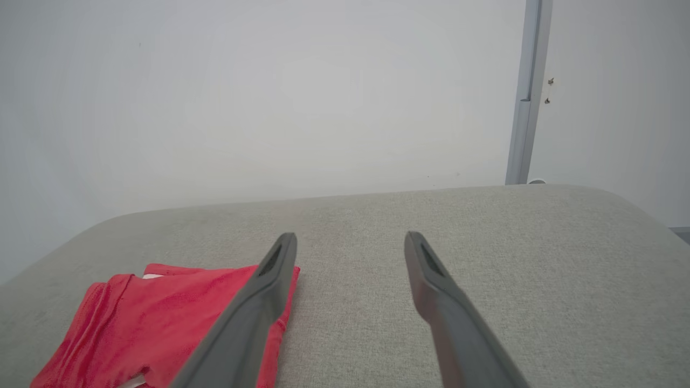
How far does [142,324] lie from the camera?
23.2cm

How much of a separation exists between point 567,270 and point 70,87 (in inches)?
40.22

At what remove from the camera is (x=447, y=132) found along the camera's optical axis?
55.6cm

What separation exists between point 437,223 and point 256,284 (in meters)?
0.311

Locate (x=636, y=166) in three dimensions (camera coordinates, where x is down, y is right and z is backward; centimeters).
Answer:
(-5.9, 65.5, -56.1)

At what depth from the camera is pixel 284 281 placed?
0.085m

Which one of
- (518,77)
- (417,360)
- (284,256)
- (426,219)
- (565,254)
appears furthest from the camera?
(518,77)

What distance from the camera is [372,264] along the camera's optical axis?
29.9cm

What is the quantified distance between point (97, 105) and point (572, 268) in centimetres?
96.9

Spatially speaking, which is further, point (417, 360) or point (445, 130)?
point (445, 130)

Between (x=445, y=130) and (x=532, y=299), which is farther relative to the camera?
(x=445, y=130)

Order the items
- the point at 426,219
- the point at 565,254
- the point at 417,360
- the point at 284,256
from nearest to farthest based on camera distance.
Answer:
the point at 284,256
the point at 417,360
the point at 565,254
the point at 426,219

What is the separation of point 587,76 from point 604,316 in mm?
516

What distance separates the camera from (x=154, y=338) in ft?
0.706

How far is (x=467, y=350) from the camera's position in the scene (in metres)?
0.061

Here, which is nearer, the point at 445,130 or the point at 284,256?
the point at 284,256

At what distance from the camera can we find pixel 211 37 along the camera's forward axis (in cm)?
53.1

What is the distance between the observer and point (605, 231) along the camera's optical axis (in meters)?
0.293

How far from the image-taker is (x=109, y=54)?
0.574 metres

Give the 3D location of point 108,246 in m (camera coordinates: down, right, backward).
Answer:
(0.095, -0.425, -0.469)

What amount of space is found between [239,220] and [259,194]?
10.24 inches

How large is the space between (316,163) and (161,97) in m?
0.388

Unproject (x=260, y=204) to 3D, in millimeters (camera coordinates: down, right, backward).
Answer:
(21, -154, -496)
